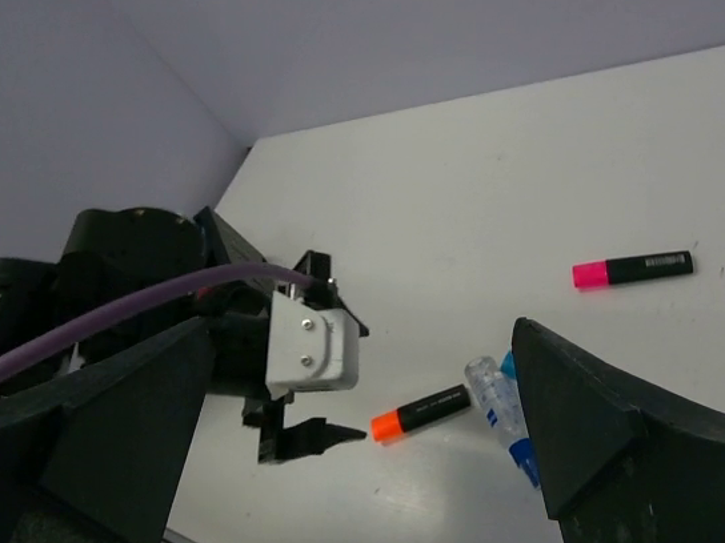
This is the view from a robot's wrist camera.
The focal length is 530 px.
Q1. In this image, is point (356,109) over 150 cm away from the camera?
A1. nope

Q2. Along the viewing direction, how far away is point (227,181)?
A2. 110.5 cm

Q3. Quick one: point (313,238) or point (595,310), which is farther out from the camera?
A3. point (313,238)

